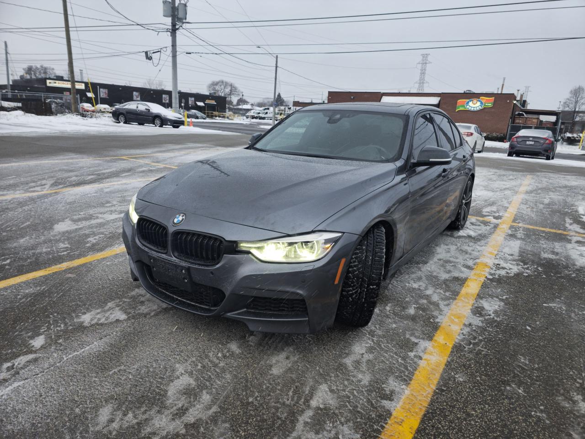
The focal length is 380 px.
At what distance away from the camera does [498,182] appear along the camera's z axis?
9.20 metres

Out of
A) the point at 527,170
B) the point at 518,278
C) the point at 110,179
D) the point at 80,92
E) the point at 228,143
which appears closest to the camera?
the point at 518,278

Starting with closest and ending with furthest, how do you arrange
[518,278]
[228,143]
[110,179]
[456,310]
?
[456,310] < [518,278] < [110,179] < [228,143]

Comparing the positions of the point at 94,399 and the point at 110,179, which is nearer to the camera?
the point at 94,399

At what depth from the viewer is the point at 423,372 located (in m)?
2.18

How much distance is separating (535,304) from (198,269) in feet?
8.83

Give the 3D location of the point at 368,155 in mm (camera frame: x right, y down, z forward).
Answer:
(631, -533, 3150)

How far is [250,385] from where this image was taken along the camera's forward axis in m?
2.01

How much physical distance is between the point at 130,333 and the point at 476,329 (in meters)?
2.33

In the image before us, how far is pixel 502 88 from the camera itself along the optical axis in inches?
2815

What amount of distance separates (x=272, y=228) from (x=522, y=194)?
7.48 metres

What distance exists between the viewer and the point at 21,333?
92.1 inches

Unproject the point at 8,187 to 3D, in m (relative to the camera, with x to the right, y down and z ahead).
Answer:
(-4.41, -0.50, 5.90)

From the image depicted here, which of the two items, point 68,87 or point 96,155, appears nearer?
point 96,155

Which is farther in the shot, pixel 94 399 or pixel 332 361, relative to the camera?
pixel 332 361

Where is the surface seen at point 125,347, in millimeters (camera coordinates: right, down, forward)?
(-991, 763, 2260)

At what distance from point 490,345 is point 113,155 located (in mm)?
9648

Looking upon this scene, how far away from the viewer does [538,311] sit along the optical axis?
2.96m

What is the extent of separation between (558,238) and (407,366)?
12.5 ft

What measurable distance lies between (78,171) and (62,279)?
5.15 m

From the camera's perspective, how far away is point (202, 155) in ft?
34.5

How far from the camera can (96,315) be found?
2592 millimetres

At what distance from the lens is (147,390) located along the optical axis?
194 cm
